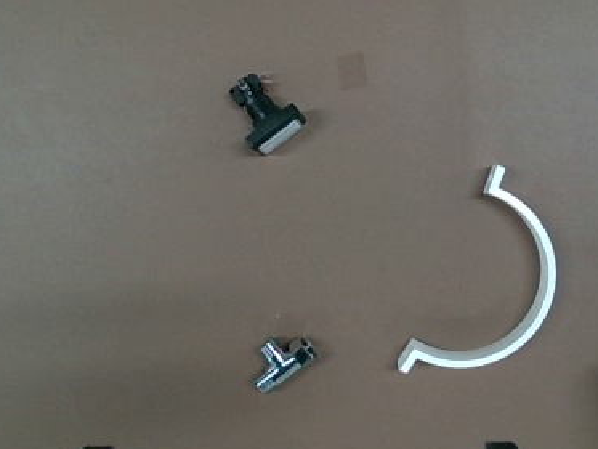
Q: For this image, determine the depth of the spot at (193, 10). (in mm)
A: I'd say 542 mm.
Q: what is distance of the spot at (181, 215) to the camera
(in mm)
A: Approximately 557 mm.
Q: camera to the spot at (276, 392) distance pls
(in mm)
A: Around 559 mm.
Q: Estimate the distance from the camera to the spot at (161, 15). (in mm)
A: Approximately 546 mm.
